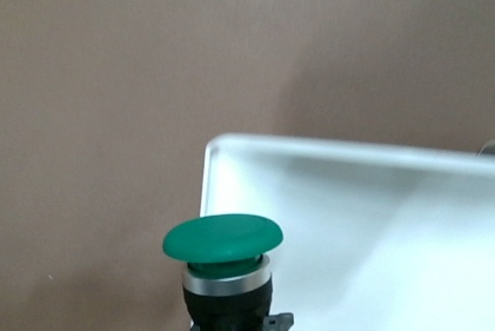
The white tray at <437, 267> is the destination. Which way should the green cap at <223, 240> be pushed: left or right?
Right.
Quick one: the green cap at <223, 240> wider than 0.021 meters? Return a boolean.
True
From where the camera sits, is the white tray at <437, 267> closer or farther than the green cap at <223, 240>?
Farther.
